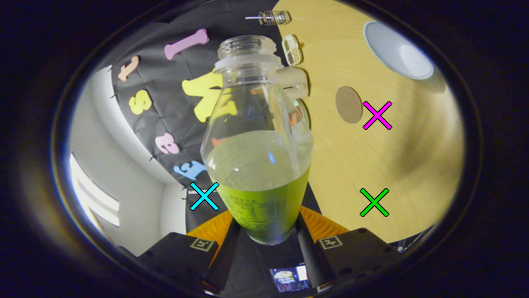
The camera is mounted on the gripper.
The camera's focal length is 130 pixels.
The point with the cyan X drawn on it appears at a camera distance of 1.15 meters.
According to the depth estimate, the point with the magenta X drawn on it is 0.18 meters from the camera.
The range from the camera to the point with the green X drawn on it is 0.22 meters.
